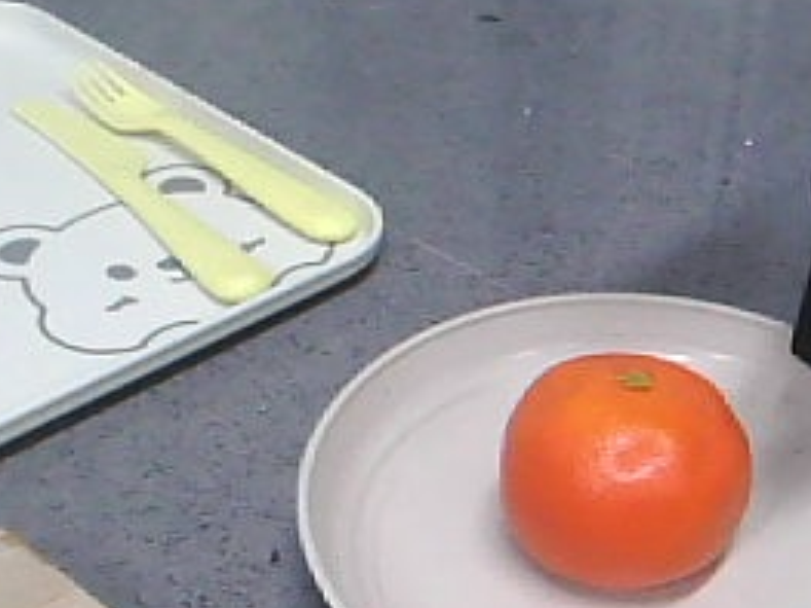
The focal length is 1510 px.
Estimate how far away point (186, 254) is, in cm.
53.8
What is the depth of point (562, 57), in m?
0.695
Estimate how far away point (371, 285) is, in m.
0.548
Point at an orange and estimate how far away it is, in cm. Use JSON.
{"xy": [624, 476], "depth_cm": 40.3}
